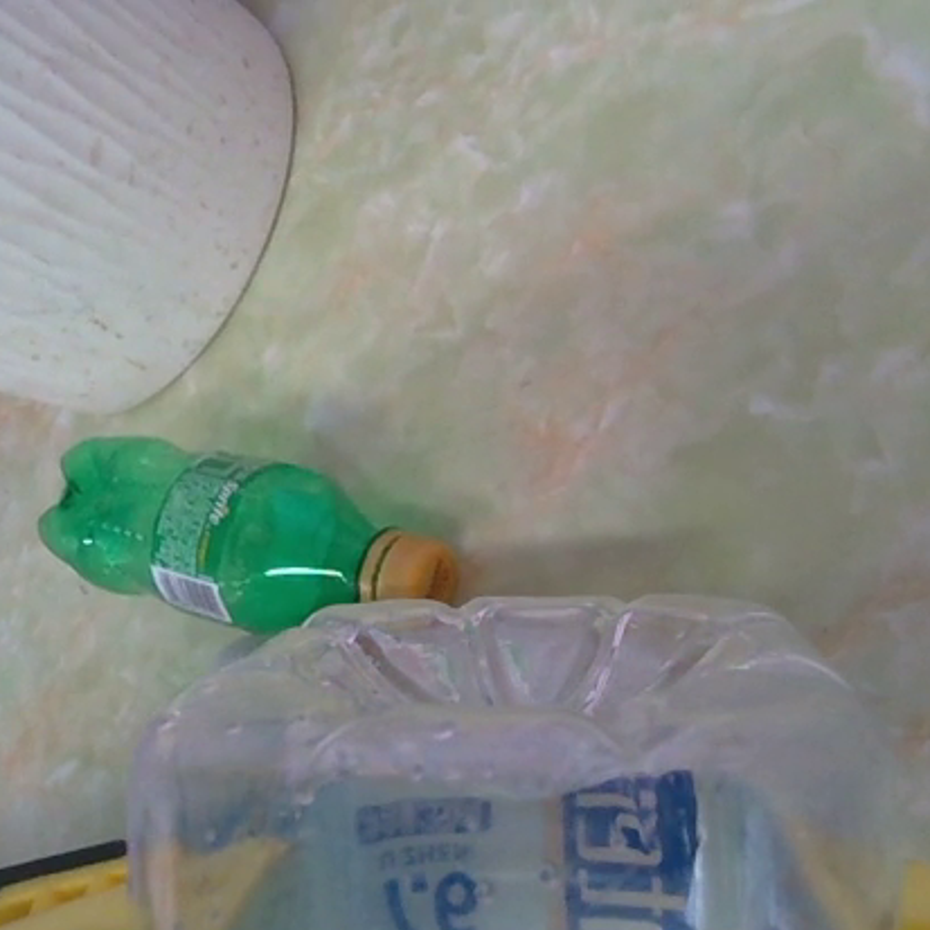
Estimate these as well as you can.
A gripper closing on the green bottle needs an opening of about 5.6cm.
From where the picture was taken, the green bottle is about 28.3cm away.
